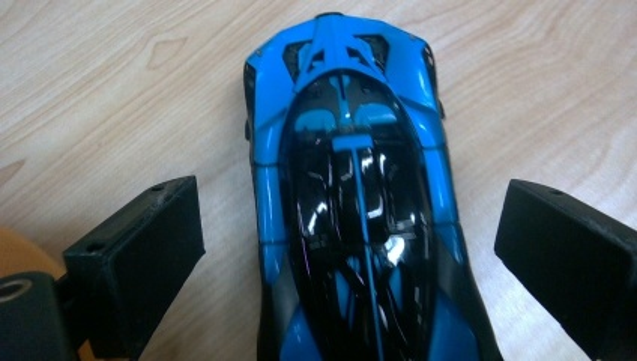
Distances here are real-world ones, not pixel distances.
The Euclidean distance from the spot at pixel (446, 45) to the spot at pixel (549, 283) measures 0.10 m.
The Euclidean distance from the spot at pixel (20, 130) to the spot at pixel (430, 21) measures 0.18 m.
The Euclidean distance from the spot at pixel (361, 217) to the spot at pixel (29, 20) measures 0.18 m.
Of the spot at pixel (20, 130) and the spot at pixel (549, 283), the one farther from the camera is the spot at pixel (20, 130).
Looking at the spot at pixel (430, 21) and the spot at pixel (361, 217), the one further back is the spot at pixel (430, 21).
Seen from the camera, the spot at pixel (446, 45) lies at a depth of 0.14 m.
The z-distance from the camera to the spot at pixel (29, 20) is 0.15 m.
